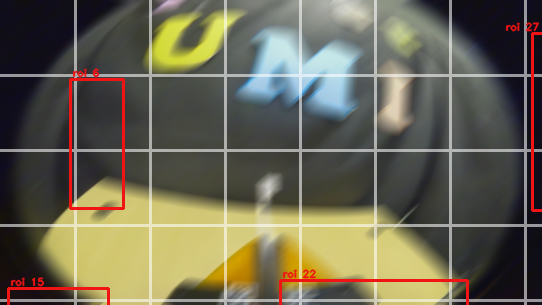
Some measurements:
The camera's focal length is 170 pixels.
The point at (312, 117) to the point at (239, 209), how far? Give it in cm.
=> approx 45.7 cm
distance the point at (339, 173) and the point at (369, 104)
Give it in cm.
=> About 37.0 cm, straight-line.
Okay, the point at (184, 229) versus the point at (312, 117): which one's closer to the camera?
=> The point at (184, 229) is closest.
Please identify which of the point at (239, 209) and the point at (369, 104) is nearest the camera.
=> The nearer one is the point at (239, 209).
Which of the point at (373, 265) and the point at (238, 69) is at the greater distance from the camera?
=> The point at (238, 69), I'd say.
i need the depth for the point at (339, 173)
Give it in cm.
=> I'd estimate 66.6 cm.
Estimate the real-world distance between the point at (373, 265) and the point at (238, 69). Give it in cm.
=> My estimate is 85.5 cm.
